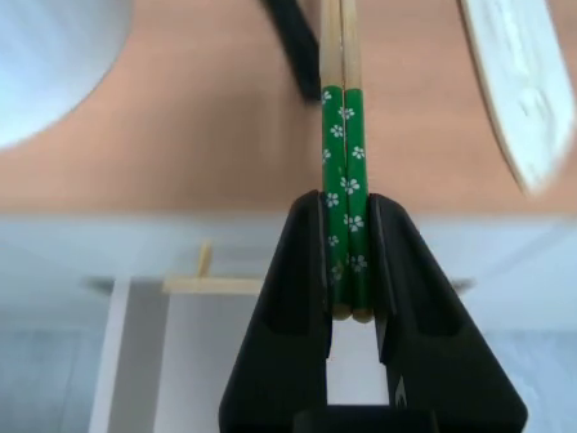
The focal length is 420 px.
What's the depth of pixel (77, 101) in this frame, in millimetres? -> about 228 mm
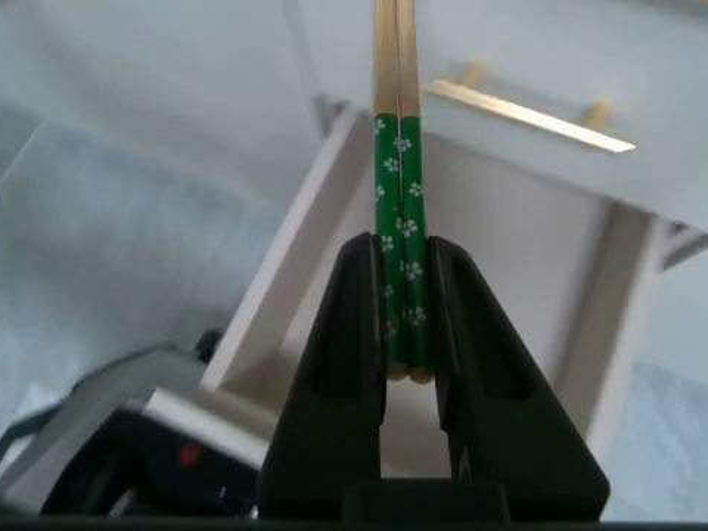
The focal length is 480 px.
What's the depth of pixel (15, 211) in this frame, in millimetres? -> about 1126 mm
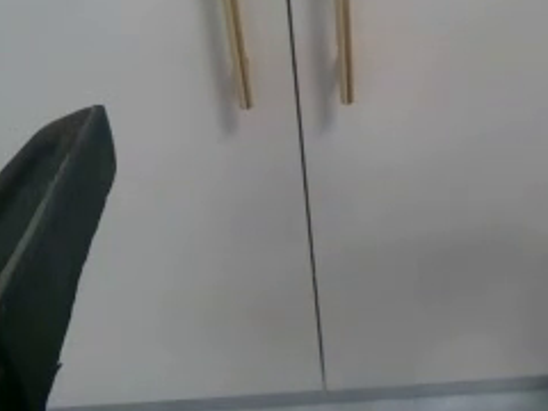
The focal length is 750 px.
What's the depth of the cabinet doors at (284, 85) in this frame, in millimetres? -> about 630 mm
